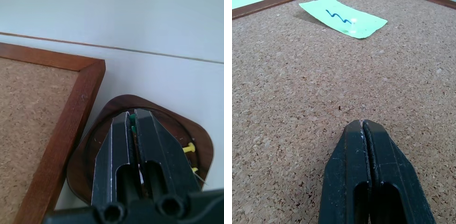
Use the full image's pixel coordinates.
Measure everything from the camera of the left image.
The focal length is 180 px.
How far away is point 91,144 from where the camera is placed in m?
0.135

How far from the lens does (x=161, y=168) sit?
0.060 meters

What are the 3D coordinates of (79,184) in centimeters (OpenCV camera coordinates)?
(-2.2, 4.9, 12.2)

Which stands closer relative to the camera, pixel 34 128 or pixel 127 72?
pixel 34 128

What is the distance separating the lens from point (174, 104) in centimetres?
15.4

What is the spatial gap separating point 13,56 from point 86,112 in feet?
0.303

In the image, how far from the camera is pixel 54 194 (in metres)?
0.119

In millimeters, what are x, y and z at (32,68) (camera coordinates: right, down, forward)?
(-72, -39, 164)

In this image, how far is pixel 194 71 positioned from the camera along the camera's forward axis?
0.170 meters

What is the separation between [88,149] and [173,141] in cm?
7.8

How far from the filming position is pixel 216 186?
0.407 feet

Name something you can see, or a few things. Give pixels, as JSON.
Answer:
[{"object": "green pushpin", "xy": [131, 117]}]

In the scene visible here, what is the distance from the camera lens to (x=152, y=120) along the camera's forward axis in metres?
0.081

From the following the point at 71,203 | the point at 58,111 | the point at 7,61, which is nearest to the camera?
the point at 71,203

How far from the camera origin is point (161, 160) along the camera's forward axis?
0.203 ft

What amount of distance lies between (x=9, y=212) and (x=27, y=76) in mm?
106

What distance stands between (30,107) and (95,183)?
108 millimetres
